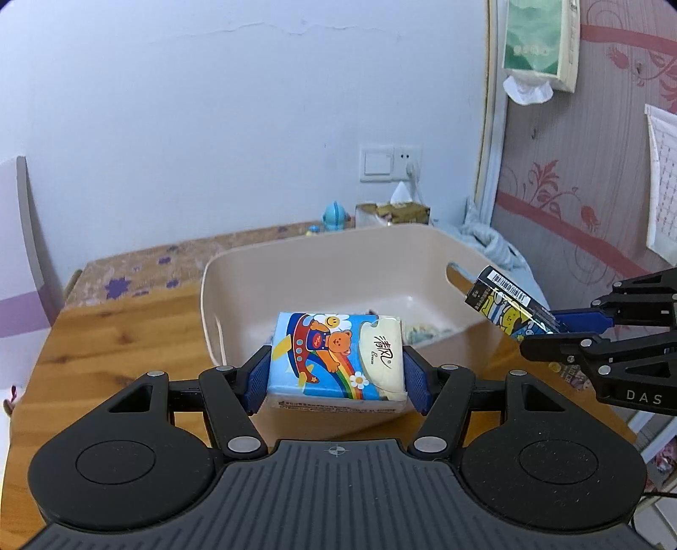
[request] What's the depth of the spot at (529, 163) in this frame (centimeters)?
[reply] 69.8cm
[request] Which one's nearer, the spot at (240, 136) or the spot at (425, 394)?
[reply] the spot at (425, 394)
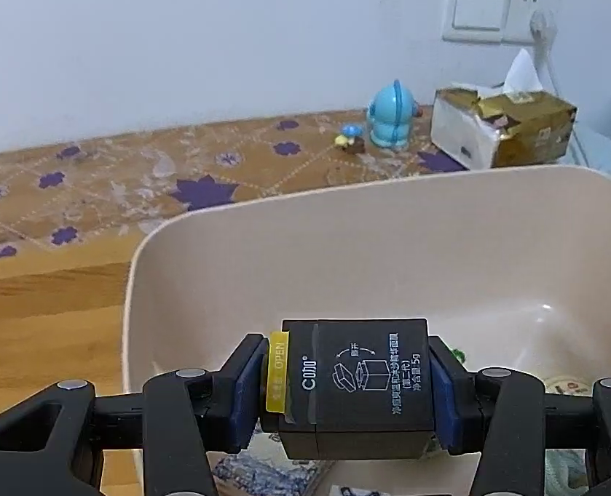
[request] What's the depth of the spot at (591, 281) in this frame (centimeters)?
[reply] 34.2cm
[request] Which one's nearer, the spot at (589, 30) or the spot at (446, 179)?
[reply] the spot at (446, 179)
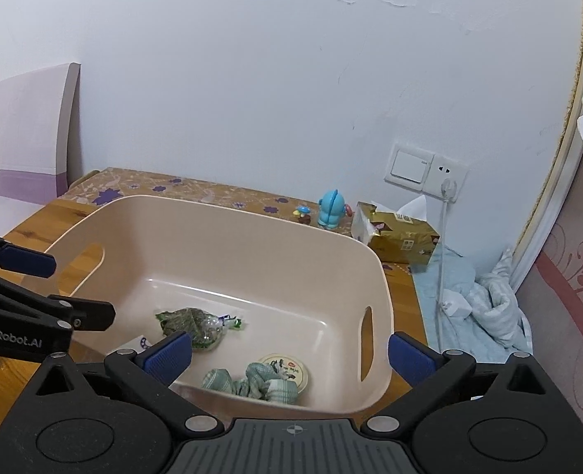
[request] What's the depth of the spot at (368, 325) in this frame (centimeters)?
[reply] 27.2cm
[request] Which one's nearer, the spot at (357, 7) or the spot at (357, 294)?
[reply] the spot at (357, 294)
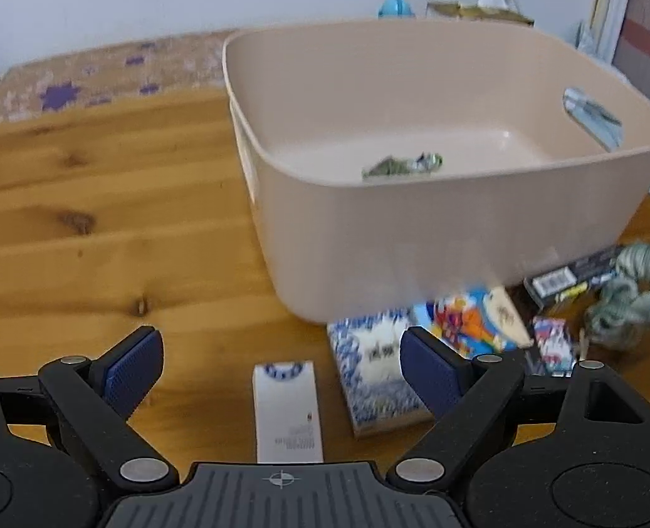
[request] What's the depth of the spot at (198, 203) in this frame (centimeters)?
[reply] 35.4cm
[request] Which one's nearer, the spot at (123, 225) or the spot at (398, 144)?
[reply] the spot at (123, 225)
